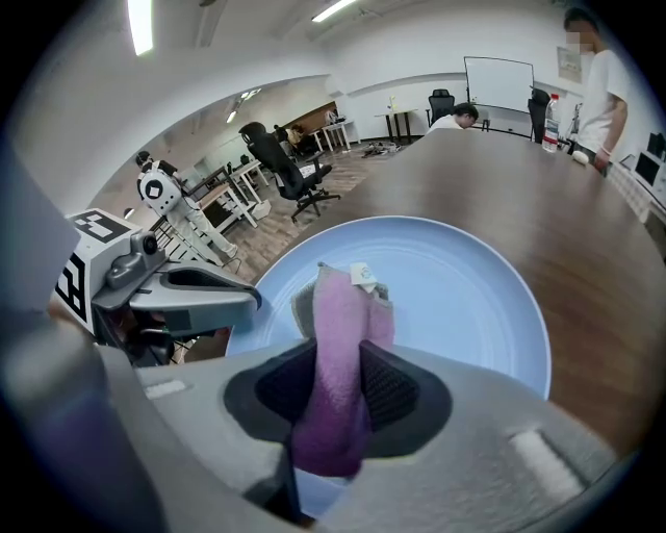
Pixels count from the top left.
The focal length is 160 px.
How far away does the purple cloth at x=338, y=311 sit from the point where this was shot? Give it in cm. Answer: 10.2 centimeters
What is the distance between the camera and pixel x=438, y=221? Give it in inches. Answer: 7.3 inches
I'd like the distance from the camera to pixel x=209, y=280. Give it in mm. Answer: 126 millimeters
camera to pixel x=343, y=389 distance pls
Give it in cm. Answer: 8.4 centimeters
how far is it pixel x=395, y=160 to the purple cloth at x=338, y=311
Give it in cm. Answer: 43.5 centimeters
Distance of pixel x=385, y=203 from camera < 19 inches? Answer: yes
